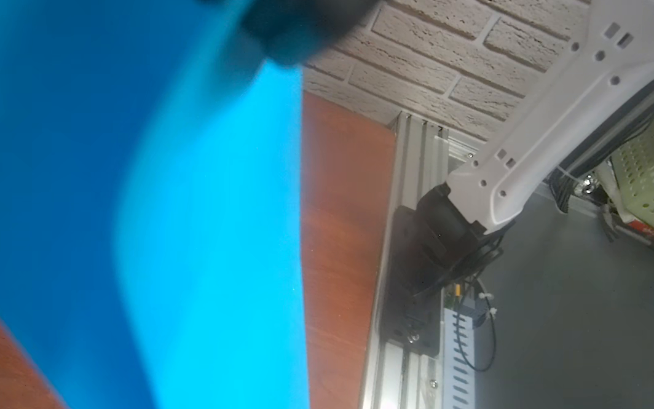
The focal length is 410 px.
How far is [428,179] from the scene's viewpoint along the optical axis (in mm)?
669

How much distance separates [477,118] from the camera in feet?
2.405

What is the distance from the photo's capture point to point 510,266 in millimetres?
627

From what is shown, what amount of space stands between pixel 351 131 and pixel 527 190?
320 millimetres

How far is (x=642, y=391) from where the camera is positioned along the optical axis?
1.916 ft

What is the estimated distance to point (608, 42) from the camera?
13.05 inches

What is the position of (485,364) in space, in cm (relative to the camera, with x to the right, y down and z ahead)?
(18.7, 18.1, 51.2)

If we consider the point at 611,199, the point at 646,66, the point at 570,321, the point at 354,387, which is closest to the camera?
the point at 646,66

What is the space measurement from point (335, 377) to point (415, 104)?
0.464 meters

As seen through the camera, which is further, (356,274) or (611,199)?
(611,199)

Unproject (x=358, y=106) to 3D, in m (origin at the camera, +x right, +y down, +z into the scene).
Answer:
(0.049, -0.157, 0.747)

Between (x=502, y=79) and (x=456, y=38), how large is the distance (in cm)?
9.8

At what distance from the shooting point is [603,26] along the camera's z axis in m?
0.333

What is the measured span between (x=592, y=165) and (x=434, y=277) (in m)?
0.408

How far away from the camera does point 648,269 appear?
745mm

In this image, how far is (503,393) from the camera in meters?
0.499

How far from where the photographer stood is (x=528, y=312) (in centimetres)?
58.7

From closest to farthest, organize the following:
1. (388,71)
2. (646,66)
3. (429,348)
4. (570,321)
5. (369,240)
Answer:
1. (646,66)
2. (429,348)
3. (369,240)
4. (570,321)
5. (388,71)

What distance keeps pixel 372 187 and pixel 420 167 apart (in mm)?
106

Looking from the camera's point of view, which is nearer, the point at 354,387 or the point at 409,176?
the point at 354,387

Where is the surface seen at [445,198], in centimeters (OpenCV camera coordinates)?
(12.3, -0.4, 46.2)

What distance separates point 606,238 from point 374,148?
0.421m

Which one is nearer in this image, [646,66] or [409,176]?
[646,66]
